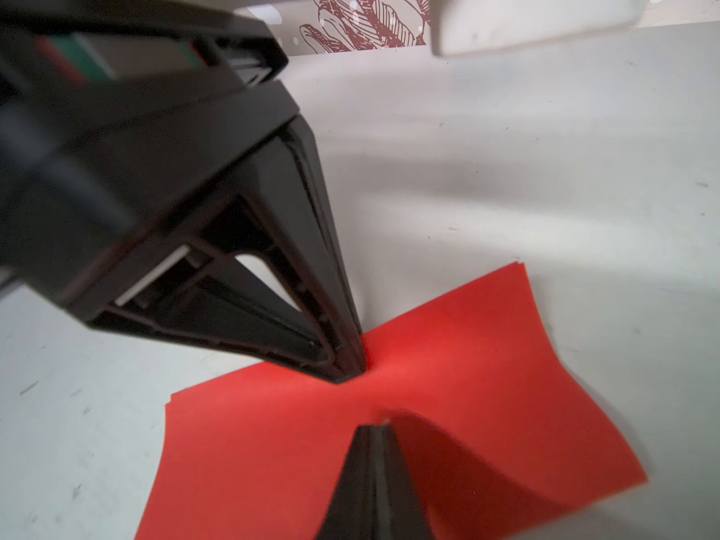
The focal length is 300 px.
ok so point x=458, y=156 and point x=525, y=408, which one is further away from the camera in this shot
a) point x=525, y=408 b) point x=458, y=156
b
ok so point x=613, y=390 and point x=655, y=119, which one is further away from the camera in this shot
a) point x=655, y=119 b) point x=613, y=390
a
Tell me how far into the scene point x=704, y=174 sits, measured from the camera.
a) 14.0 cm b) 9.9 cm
a
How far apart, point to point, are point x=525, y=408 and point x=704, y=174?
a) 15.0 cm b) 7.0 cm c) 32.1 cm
a
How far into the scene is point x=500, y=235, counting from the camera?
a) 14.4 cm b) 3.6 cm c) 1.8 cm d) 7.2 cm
a
